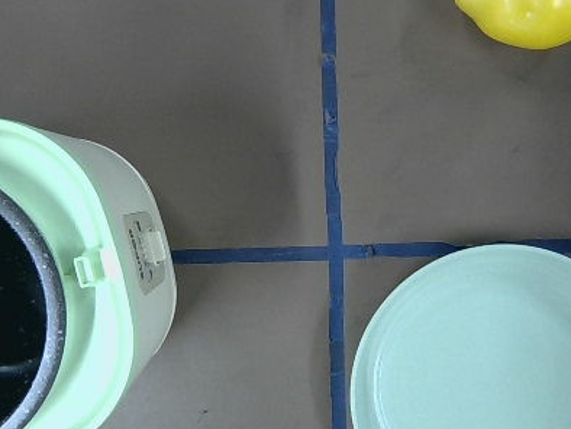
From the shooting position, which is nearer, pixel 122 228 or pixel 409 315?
pixel 122 228

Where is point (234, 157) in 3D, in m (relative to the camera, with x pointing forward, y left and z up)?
(0.465, 0.036, 0.040)

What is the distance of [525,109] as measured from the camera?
1.492ft

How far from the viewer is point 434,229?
463mm

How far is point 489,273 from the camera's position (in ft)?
1.47

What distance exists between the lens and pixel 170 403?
1.564ft

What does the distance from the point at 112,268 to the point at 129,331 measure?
0.03 metres

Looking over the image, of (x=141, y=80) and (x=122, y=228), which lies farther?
(x=141, y=80)

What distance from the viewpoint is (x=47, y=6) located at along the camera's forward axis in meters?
0.46

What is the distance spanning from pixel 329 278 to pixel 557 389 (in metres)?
0.17

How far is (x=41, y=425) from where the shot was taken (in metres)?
0.30

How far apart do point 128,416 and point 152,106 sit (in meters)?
0.22

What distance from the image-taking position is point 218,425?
476 millimetres

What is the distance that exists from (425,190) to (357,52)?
4.16 inches

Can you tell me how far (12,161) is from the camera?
11.80 inches

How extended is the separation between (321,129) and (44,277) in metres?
0.23

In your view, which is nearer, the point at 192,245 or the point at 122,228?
the point at 122,228

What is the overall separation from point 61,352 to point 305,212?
8.55 inches

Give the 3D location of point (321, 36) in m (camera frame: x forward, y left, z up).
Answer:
(0.458, -0.024, 0.122)

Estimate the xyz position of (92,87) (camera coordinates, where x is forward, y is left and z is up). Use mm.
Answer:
(466, 134, 88)

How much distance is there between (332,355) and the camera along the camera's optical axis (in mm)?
471
